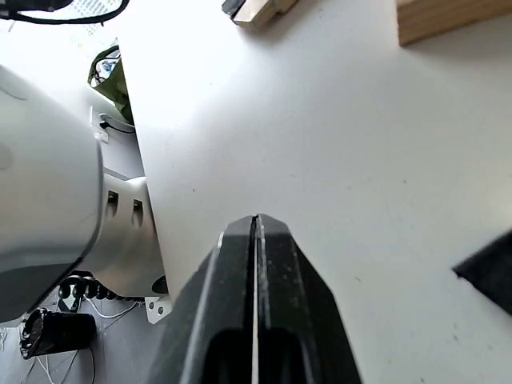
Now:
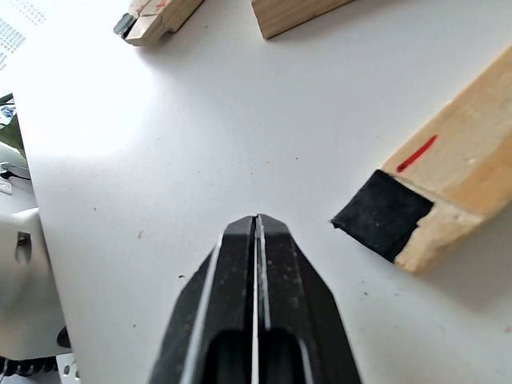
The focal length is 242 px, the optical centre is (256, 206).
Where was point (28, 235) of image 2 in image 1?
[140, 203]
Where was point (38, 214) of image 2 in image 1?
[146, 184]
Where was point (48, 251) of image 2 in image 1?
[154, 218]
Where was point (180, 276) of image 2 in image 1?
hidden
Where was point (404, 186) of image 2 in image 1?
out of view
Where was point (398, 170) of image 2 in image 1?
out of view
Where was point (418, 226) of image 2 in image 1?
out of view
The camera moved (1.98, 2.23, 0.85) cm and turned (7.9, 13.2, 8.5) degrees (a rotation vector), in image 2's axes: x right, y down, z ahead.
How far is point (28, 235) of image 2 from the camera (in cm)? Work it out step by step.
In image 1: (140, 203)
Lens distortion: small
Corrected for the turn = (140, 203) rotated by (-7.9, -13.2, -8.5) degrees = (63, 264)
Shift in x = 63 - 28 = 35 px
Pixels from centre = 63 - 256 = -193 px
Depth = (focal length * move right - pixels from centre * move ahead) / shift = (242 * 1.98 - (-193) * 0.85) / 35 = (479.16 - (-164.05)) / 35 = 643.21 / 35 = 18.4 cm
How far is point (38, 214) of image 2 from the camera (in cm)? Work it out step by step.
In image 1: (146, 184)
Lens distortion: small
Corrected for the turn = (146, 184) rotated by (-7.9, -13.2, -8.5) degrees = (69, 240)
Shift in x = 69 - 38 = 31 px
Pixels from centre = 69 - 256 = -187 px
Depth = (focal length * move right - pixels from centre * move ahead) / shift = (242 * 1.98 - (-187) * 0.85) / 31 = (479.16 - (-158.95)) / 31 = 638.11 / 31 = 20.6 cm
